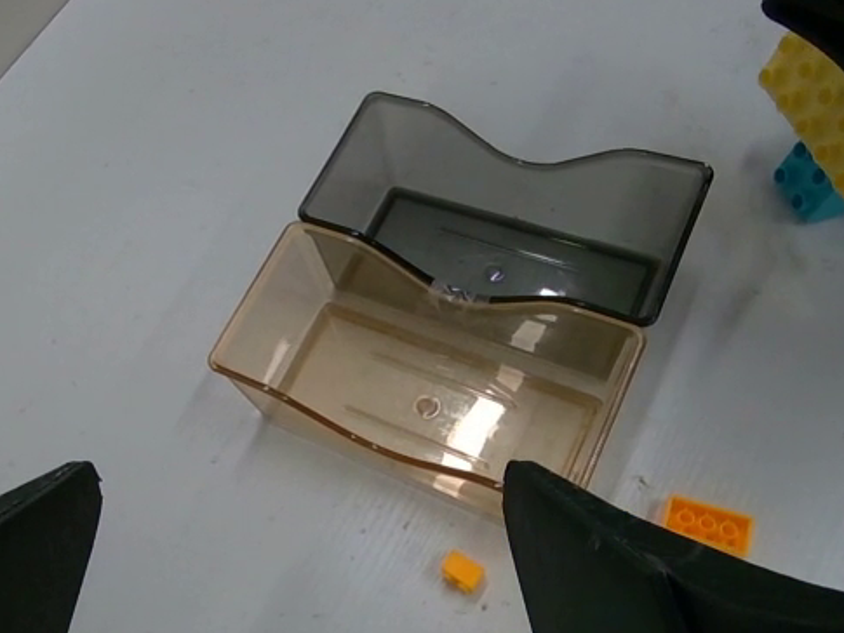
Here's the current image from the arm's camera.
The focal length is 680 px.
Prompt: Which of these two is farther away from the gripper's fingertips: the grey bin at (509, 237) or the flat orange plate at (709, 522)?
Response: The grey bin.

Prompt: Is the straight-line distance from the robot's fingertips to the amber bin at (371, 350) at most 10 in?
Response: Yep.

